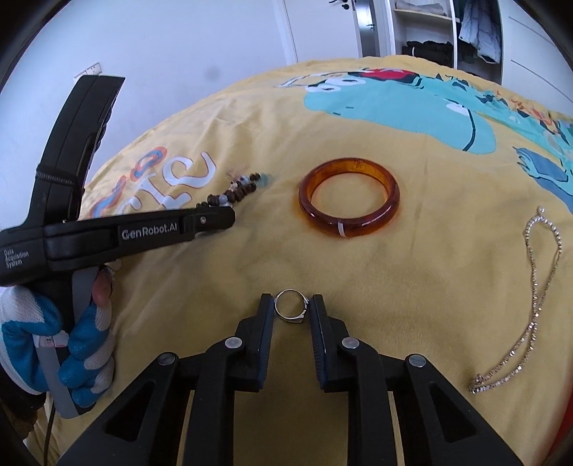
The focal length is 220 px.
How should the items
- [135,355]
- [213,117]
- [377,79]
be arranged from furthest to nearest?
[377,79]
[213,117]
[135,355]

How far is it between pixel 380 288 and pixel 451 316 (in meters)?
0.045

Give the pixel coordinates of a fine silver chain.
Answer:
(538,304)

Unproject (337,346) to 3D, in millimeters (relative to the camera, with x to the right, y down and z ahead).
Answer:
(17, 38, 76)

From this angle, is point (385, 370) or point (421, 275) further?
point (421, 275)

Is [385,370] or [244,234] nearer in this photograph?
[385,370]

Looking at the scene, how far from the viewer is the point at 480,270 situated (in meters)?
0.100

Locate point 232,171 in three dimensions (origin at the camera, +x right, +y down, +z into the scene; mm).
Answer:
(-61, -77, 216)

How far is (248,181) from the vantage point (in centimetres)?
19.0

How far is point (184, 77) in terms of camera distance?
1.042 metres

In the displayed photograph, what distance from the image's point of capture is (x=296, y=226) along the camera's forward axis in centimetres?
15.3

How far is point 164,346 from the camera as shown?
114 millimetres

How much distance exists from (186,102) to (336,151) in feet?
4.961

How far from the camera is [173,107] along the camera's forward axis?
1098mm

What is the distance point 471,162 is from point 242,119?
31.3 centimetres

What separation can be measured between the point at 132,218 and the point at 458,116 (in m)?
0.407

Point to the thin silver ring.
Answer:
(289, 308)

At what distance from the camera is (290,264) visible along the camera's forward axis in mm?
136

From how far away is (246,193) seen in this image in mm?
186
